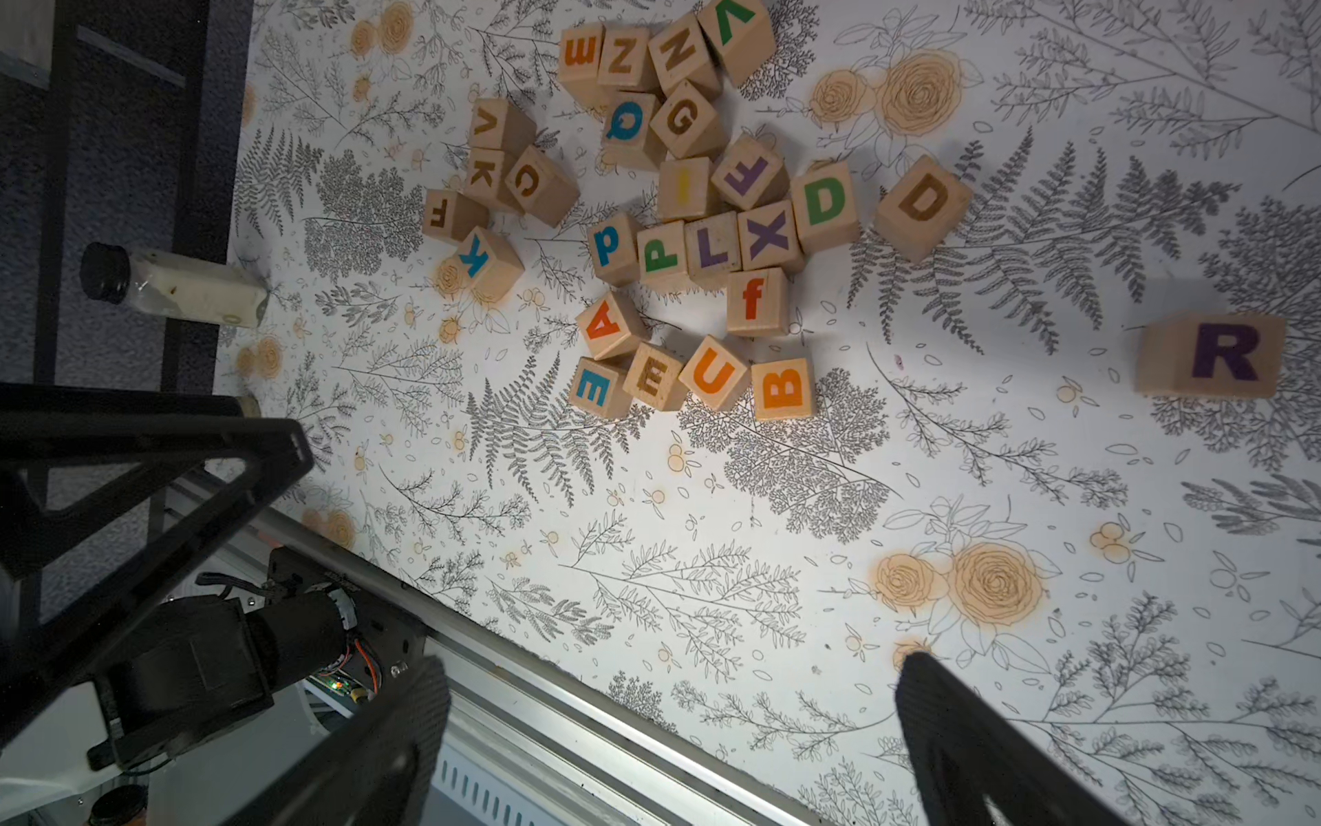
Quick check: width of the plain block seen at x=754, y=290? 3 centimeters
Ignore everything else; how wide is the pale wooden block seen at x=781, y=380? 3 centimeters
